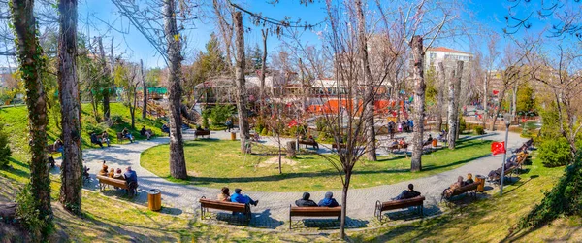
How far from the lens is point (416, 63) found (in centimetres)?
1341

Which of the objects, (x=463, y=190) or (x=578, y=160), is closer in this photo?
(x=578, y=160)

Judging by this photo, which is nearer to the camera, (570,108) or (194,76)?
(570,108)

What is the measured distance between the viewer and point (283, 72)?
32.3 meters

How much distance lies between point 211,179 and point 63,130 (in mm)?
6068

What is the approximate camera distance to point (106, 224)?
6906 millimetres

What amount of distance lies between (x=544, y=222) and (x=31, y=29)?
9.09 metres

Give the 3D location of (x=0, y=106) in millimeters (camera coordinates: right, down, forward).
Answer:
(-16725, -866, 19719)

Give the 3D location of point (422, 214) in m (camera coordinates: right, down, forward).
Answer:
(3.42, 2.41, 8.91)

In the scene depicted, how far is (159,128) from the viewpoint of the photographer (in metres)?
26.5

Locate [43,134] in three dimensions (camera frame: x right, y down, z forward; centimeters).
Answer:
(-407, 22, 562)

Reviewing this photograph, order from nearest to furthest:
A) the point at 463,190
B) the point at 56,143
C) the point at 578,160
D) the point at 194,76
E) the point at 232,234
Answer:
1. the point at 578,160
2. the point at 232,234
3. the point at 463,190
4. the point at 56,143
5. the point at 194,76

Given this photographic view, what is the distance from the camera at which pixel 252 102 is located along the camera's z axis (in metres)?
31.8

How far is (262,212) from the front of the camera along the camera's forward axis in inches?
361

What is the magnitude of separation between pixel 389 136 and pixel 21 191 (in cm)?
2164

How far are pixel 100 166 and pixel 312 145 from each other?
10.4 meters

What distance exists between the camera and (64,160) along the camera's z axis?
7.14 metres

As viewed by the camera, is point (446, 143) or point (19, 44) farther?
point (446, 143)

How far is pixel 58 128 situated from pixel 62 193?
13.4 meters

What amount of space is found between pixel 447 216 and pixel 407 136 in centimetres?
1718

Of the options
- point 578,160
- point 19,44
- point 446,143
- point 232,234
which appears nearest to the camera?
point 19,44

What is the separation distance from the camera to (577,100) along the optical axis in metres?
14.8

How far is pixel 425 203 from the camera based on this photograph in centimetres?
981
